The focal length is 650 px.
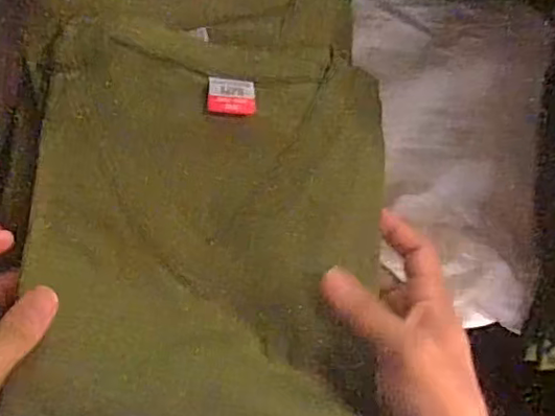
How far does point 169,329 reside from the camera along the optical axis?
400mm

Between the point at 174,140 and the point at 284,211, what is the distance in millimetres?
87

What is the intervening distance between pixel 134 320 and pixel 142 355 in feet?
0.074

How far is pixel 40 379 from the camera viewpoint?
35.8 centimetres

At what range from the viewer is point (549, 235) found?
1.868ft

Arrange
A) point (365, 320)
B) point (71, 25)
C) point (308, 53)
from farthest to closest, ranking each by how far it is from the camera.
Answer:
point (308, 53), point (71, 25), point (365, 320)

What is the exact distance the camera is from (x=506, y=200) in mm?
588

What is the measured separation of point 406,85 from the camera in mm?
582

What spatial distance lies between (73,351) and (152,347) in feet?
0.158

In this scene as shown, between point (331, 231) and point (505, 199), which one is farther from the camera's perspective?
point (505, 199)

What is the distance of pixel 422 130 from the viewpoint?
0.589m

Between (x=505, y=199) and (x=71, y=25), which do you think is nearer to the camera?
(x=71, y=25)

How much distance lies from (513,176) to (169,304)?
0.333 meters

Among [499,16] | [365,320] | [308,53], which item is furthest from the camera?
[499,16]

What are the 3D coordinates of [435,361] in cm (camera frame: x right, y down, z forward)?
(8.6, 8.5, 36.7)

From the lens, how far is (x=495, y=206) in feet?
1.940

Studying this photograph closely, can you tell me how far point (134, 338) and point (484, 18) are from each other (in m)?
0.380

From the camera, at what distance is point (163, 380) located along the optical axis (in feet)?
1.273

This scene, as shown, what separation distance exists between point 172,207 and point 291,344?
0.379ft

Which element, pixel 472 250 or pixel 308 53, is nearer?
pixel 308 53

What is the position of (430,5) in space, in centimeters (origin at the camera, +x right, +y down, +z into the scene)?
(12.1, -16.3, 56.1)

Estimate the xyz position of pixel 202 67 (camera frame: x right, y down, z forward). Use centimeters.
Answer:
(-5.2, -9.4, 44.4)

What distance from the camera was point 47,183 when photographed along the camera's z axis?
0.392 metres
